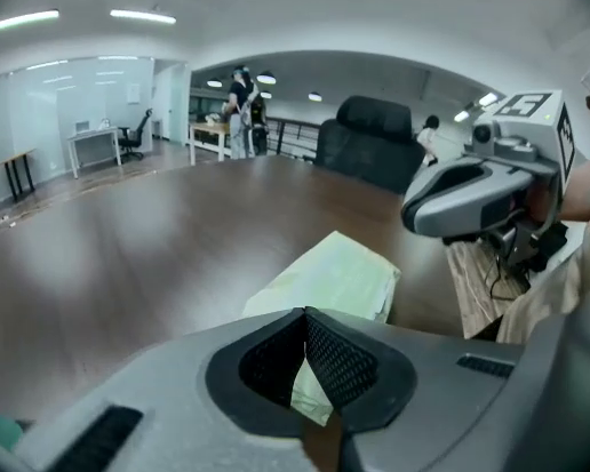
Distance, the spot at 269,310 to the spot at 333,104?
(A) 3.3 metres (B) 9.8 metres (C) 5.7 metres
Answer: (C)
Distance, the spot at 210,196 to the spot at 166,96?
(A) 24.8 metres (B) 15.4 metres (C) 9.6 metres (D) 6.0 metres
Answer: (D)
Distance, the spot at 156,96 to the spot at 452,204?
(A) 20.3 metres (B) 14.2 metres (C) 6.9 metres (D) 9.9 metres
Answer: (C)
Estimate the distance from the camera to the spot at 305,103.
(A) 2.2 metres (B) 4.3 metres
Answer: (B)
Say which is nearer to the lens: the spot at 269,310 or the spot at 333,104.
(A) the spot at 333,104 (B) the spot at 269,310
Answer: (B)
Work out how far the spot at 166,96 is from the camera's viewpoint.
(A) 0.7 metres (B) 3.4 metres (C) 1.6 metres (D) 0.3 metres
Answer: (B)
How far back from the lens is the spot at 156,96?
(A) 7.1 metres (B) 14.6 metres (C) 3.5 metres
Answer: (C)
